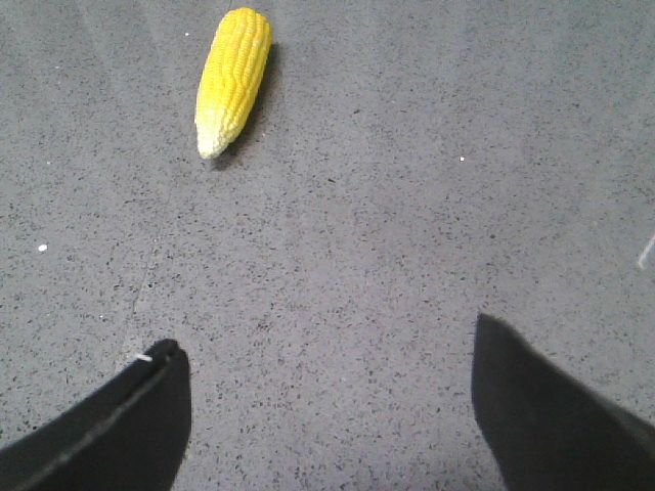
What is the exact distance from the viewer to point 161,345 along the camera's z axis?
0.354ft

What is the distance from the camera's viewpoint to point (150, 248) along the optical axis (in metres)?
0.352

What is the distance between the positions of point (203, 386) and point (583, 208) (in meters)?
0.284

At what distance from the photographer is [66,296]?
32.8 cm

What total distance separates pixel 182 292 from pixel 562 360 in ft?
0.766

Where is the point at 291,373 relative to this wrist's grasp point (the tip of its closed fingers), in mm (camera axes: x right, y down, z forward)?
(-22, 49, 173)

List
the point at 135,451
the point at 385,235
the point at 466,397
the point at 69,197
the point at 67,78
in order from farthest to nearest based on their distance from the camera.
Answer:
the point at 67,78
the point at 69,197
the point at 385,235
the point at 466,397
the point at 135,451

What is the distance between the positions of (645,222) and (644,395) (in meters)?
0.132

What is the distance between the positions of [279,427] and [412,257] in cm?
13.9

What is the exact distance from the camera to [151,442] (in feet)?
0.308

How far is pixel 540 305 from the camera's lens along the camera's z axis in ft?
1.027

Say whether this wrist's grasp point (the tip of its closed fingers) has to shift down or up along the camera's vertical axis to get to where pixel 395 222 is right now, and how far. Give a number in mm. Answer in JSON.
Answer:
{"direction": "up", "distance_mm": 40}

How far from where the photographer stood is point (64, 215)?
1.224ft

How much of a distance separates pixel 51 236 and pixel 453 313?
0.282m

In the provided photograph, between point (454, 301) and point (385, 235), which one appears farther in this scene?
point (385, 235)

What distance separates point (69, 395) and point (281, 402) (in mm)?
121

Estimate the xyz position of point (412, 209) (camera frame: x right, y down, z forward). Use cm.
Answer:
(6.5, -1.8, 36.7)

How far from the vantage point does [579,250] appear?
13.35 inches

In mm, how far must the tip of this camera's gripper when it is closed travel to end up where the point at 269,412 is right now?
176

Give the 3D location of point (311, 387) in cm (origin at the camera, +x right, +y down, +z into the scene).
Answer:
(-0.7, 8.6, 28.4)

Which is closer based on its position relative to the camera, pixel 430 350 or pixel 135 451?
pixel 135 451

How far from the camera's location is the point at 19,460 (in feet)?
0.227

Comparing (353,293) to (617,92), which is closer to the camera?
(353,293)

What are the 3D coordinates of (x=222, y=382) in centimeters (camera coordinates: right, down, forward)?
(-5.8, 8.5, 28.8)

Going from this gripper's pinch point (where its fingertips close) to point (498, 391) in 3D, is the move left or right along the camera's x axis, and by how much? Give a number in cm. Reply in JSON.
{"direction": "right", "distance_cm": 3.2}

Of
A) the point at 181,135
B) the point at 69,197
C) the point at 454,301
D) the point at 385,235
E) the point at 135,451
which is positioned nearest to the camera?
the point at 135,451

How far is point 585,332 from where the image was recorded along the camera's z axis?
30.0 centimetres
